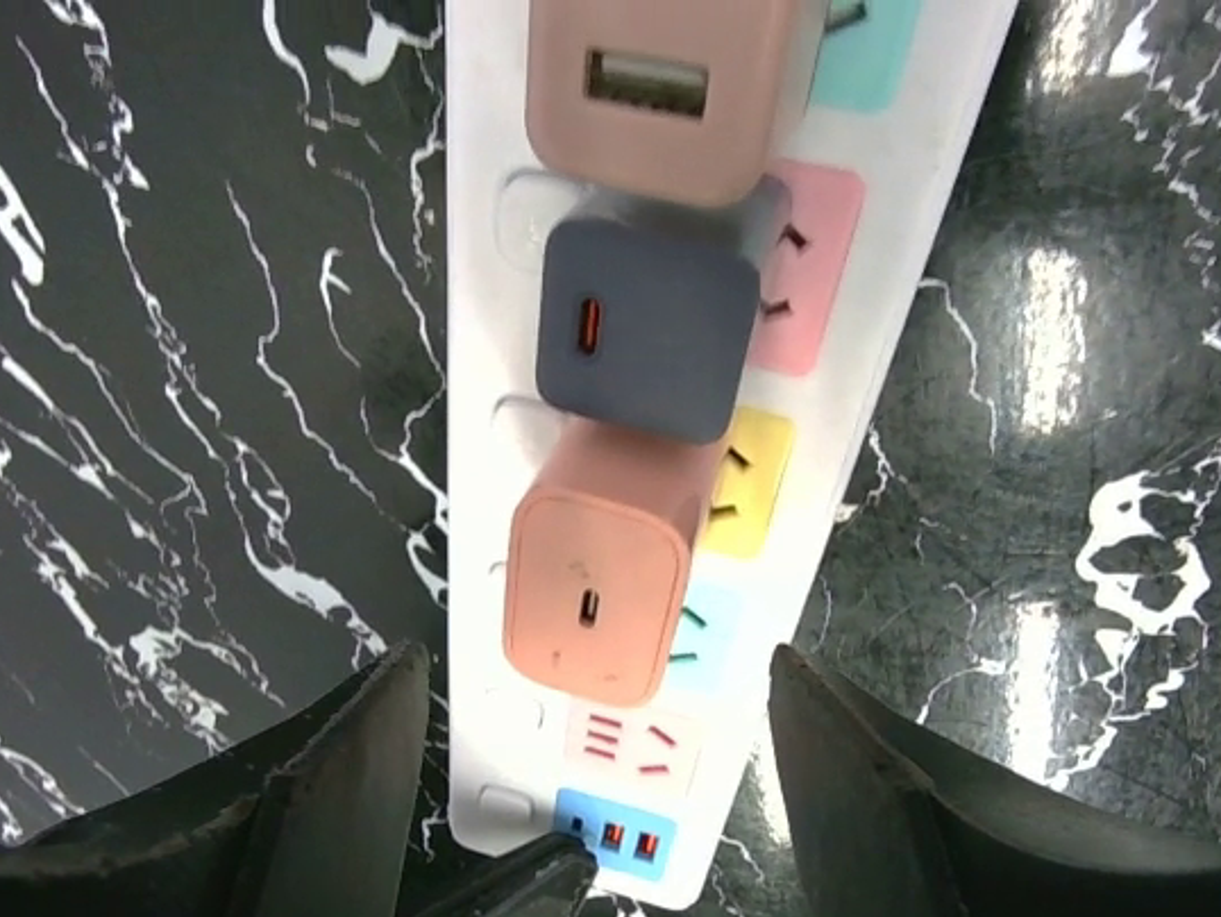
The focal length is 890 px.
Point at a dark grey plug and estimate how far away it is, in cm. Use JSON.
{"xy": [643, 330], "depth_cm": 11.5}
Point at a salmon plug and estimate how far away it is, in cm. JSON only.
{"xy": [598, 579], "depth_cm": 13.3}
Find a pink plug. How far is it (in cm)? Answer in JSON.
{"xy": [666, 94], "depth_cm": 8.6}
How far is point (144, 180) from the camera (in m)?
0.19
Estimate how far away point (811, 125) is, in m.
0.12
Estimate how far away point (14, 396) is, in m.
0.25
